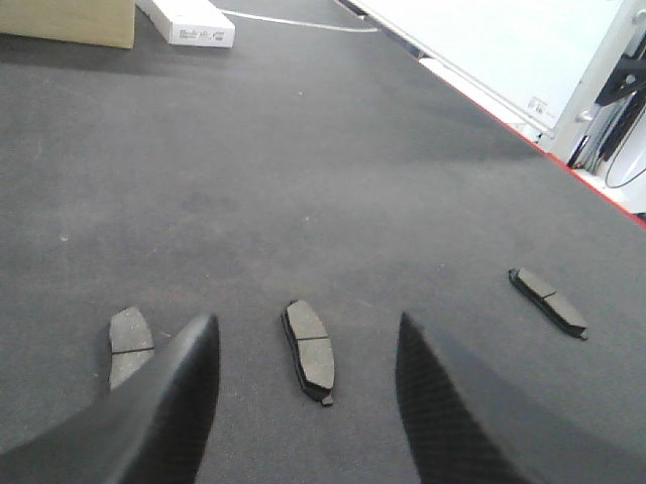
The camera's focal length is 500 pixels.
Seen from the camera, of the spot at (285, 157) and the spot at (578, 195) the further one is the spot at (578, 195).
The camera is separated from the spot at (584, 17) by 99.9 cm.
Weighing the spot at (213, 253) against the spot at (493, 223) for camera distance, the nearer is the spot at (213, 253).
